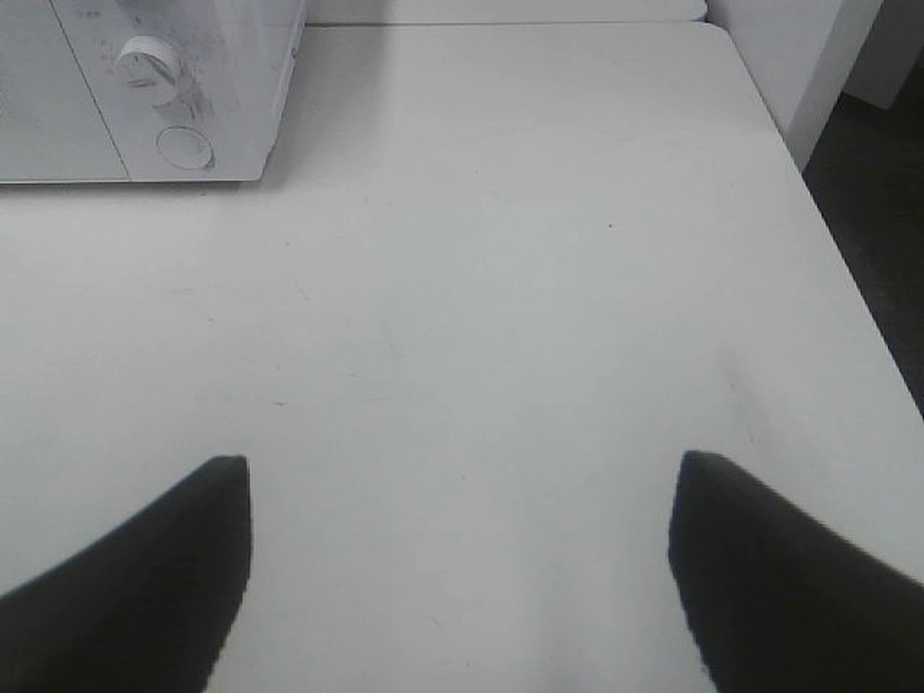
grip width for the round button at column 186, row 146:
3.7 centimeters
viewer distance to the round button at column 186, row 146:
49.1 centimeters
